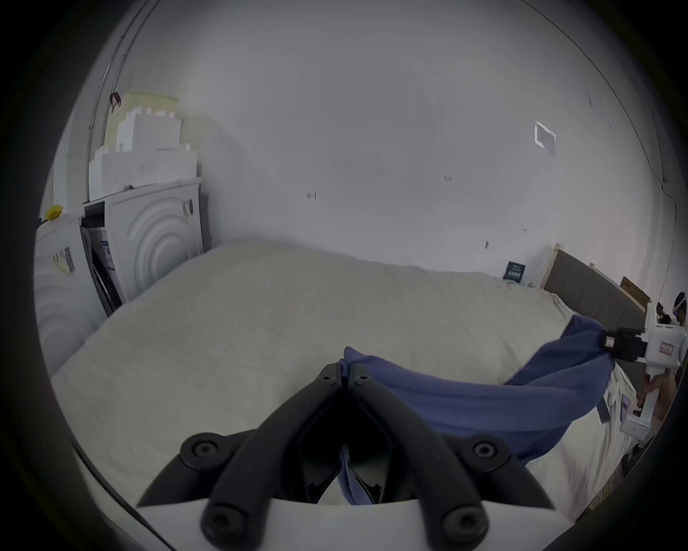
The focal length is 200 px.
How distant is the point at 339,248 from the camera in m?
1.04

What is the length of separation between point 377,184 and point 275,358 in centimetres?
84.1

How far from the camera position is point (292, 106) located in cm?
72.7

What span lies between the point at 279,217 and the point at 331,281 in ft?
1.67

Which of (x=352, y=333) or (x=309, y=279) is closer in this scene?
(x=352, y=333)

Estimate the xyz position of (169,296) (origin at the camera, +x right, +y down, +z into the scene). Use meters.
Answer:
(-0.538, 0.062, 0.474)

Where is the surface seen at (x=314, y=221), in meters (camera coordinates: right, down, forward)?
(-0.148, -0.276, 0.987)

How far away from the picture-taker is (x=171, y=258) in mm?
707

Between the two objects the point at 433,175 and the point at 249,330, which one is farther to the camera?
the point at 433,175

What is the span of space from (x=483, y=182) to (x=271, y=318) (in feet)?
3.73

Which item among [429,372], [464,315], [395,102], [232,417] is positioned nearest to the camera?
[232,417]

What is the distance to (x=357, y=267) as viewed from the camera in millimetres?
863

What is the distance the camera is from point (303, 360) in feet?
1.30

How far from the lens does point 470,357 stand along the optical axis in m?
0.44

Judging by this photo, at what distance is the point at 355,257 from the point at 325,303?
50.2 centimetres

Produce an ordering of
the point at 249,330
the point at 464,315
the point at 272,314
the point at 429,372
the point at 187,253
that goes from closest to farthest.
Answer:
the point at 429,372 < the point at 249,330 < the point at 272,314 < the point at 464,315 < the point at 187,253

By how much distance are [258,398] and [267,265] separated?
538mm

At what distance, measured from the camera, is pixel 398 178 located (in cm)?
86.9

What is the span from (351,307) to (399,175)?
67.2 cm

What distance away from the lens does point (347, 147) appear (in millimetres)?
820

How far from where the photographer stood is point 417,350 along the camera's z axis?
45.7 centimetres

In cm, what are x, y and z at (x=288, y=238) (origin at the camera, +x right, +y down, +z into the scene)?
(-29.5, -20.1, 103.1)

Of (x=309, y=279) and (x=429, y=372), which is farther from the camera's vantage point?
(x=309, y=279)
